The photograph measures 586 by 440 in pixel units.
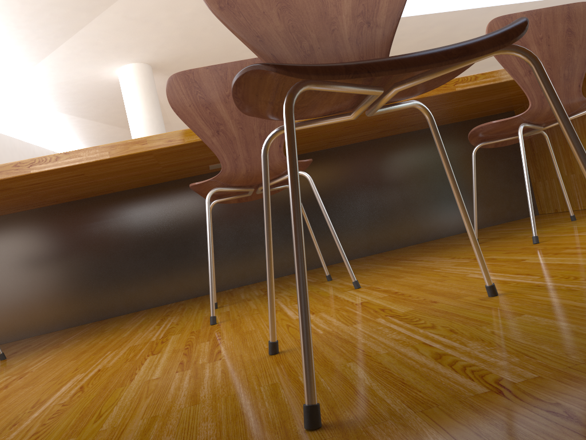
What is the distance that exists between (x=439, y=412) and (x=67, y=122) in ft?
27.6

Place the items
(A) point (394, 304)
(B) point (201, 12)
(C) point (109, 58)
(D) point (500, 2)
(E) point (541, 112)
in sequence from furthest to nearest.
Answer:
(D) point (500, 2) → (C) point (109, 58) → (B) point (201, 12) → (E) point (541, 112) → (A) point (394, 304)

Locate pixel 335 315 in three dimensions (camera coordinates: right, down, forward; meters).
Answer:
(0.09, 0.20, 1.08)

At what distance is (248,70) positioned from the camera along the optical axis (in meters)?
0.60

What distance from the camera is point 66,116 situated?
7.54 meters

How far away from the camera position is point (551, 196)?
8.21 feet

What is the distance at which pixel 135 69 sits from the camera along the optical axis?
6291mm

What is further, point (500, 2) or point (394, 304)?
point (500, 2)

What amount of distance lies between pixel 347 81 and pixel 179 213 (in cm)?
184

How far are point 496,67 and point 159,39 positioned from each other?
21.6ft

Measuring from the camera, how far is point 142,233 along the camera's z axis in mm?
2343

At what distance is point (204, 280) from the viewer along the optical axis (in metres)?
2.37

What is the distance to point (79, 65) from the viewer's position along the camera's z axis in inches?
236

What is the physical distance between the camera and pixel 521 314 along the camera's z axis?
747 millimetres

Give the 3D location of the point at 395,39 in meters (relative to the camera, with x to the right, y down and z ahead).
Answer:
(1.49, -2.62, 7.38)

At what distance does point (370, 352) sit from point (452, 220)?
1.97 metres

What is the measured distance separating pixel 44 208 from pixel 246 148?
1.32 m

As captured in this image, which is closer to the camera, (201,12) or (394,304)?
(394,304)

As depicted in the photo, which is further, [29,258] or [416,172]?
[416,172]

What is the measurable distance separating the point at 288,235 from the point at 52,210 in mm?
1080

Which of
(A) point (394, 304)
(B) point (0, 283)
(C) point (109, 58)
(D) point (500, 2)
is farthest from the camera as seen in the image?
(D) point (500, 2)

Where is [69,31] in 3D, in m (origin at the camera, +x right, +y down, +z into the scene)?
(-2.32, -1.95, 5.26)

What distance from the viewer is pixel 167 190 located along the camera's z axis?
2370 millimetres
